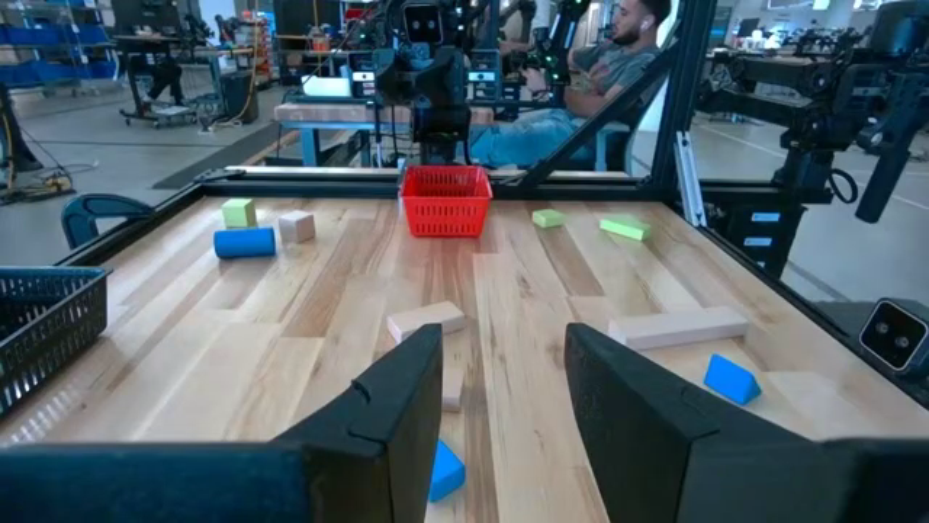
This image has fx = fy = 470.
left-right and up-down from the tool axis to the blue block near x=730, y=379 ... 18.1 cm to the right; 13.9 cm down
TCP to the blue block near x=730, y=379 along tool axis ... 19.6 cm
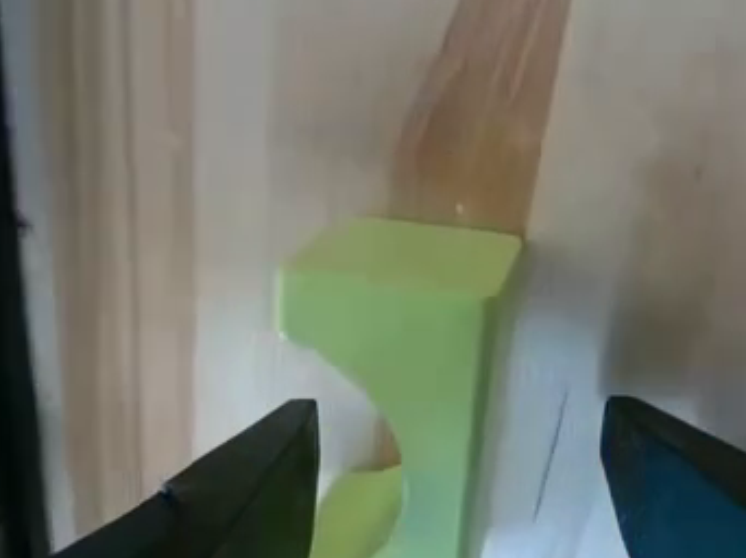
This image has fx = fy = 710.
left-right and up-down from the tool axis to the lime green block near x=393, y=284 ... 1.2 cm to the left; 2.8 cm up
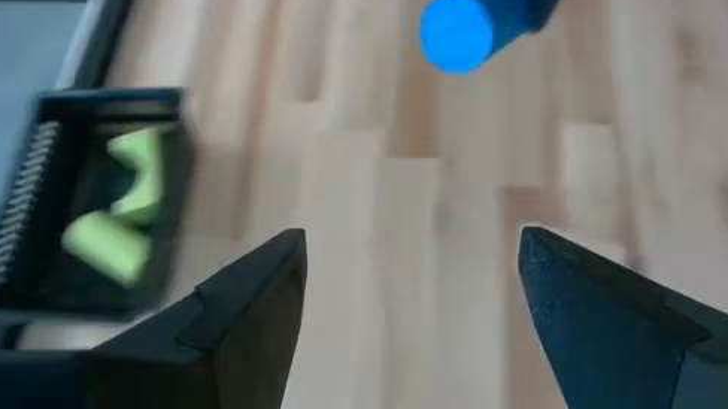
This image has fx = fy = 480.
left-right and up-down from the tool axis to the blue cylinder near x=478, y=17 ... 2.5 cm to the right; 4.7 cm up
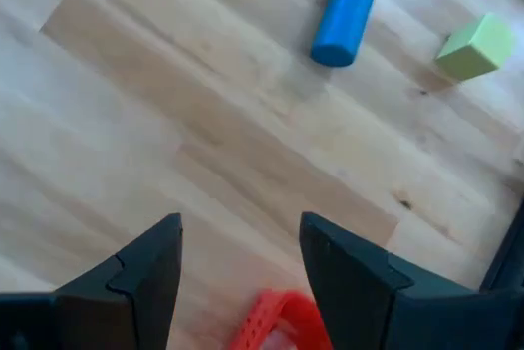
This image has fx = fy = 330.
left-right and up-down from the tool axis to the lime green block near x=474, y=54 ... 17.7 cm to the right; 5.3 cm up
